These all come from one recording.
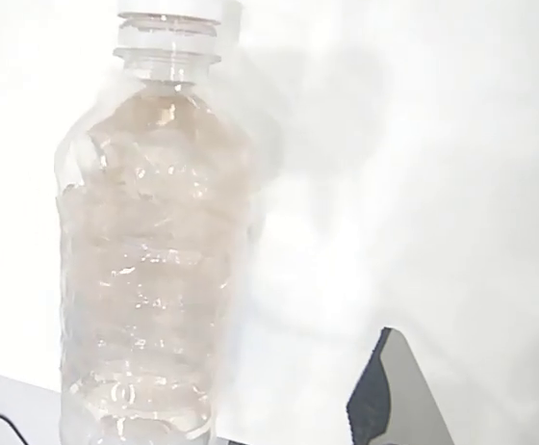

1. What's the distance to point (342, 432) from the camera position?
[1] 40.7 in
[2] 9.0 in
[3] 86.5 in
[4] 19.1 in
[2]
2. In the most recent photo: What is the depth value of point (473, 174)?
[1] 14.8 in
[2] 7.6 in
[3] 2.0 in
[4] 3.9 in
[2]
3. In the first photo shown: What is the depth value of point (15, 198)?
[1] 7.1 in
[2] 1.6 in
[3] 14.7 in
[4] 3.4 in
[1]
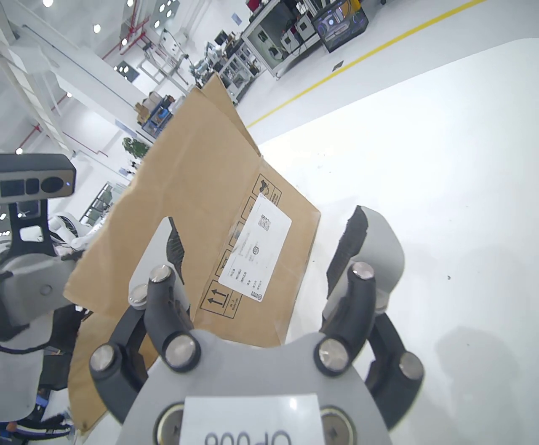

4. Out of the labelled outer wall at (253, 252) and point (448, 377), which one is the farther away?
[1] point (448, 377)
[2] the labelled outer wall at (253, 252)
[2]
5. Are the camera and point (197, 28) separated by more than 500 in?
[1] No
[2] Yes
[1]
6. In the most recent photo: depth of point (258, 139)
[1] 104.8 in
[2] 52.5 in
[1]
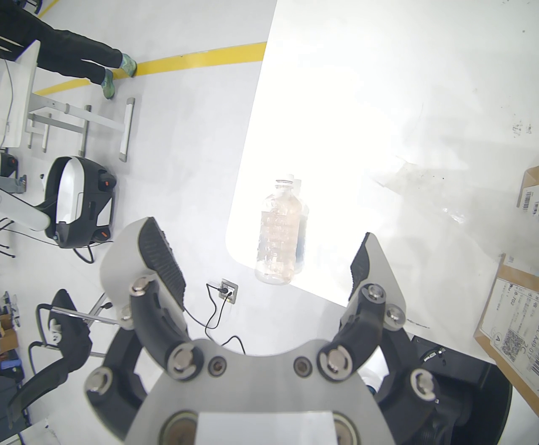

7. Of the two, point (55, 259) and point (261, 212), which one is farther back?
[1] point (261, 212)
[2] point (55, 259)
[2]
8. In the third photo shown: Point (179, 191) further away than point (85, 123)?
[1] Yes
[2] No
[2]
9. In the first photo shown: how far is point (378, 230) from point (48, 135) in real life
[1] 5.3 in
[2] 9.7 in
[1]
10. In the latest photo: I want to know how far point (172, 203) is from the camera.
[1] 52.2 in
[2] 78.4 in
[1]
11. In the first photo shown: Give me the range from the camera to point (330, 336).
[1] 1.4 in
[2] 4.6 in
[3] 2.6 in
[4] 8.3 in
[4]
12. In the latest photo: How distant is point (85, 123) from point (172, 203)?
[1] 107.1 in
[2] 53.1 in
[2]
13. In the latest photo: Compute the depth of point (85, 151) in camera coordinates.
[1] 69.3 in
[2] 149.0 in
[1]
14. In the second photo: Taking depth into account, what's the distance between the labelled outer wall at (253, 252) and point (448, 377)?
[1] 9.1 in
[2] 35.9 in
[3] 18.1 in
[1]
